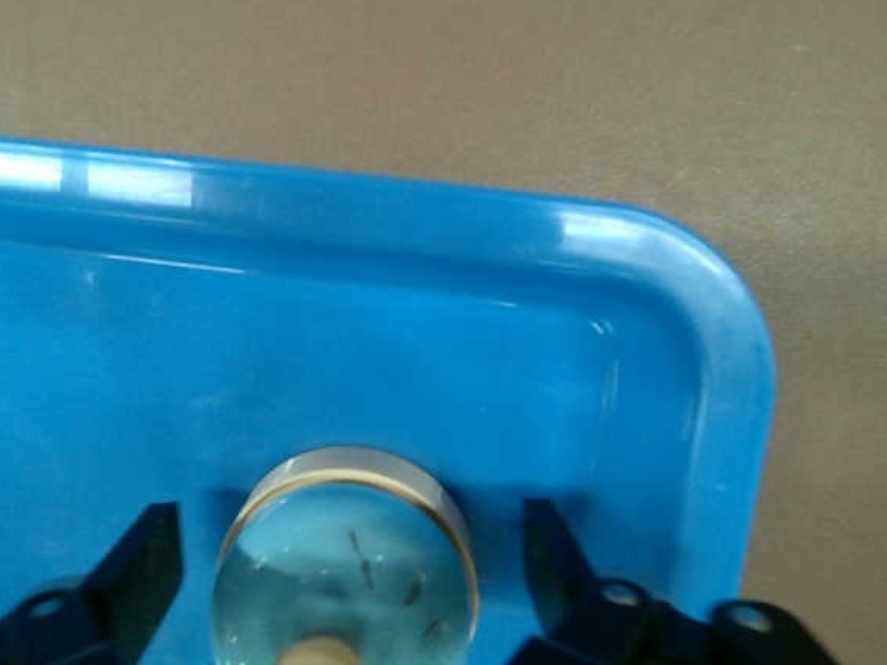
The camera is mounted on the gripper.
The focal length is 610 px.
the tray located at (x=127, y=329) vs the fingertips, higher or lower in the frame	Higher
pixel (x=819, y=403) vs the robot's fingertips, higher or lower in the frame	Higher
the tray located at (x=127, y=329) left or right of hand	Left
